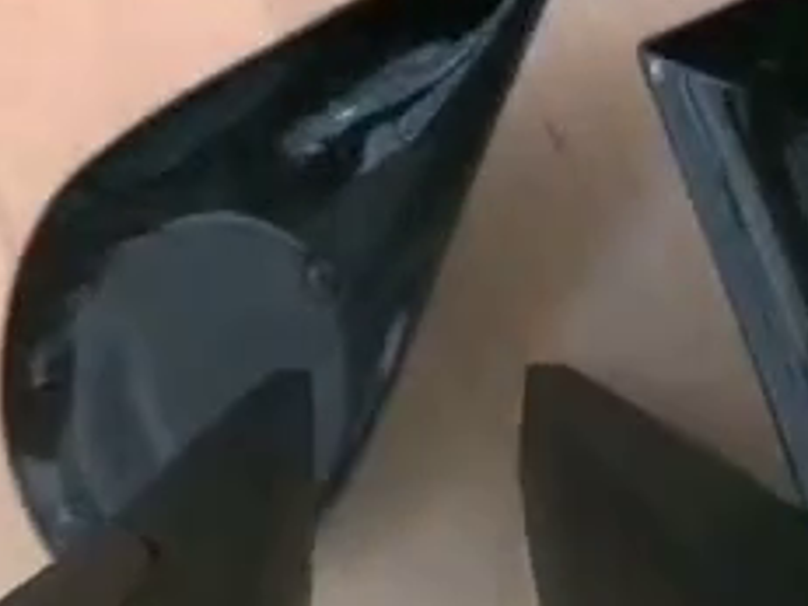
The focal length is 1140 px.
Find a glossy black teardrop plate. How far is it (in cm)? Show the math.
Pixel: (239, 243)
Edge pixels: (127, 135), (439, 261)
Size in the image = √((439 − 127)² + (261 − 135)²) = 336 px
Physical size ≈ 3.4 cm
Distance = focal length × physical size / size in the image = 1140 × 3.4 / 336 = 11.5 cm
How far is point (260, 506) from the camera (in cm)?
7.4
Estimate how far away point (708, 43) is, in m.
0.089
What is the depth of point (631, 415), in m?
0.093
